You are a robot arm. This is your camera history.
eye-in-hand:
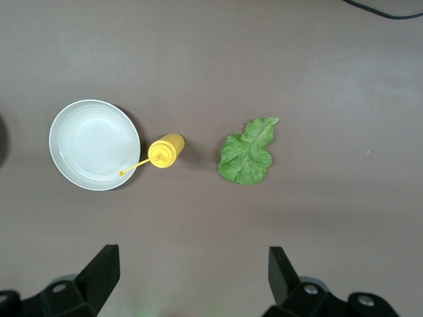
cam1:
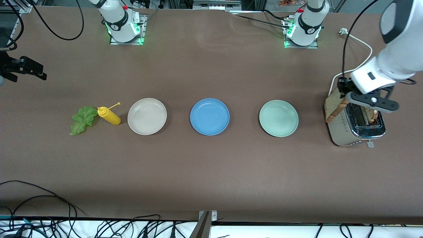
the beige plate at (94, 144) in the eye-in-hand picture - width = 19.6 cm.
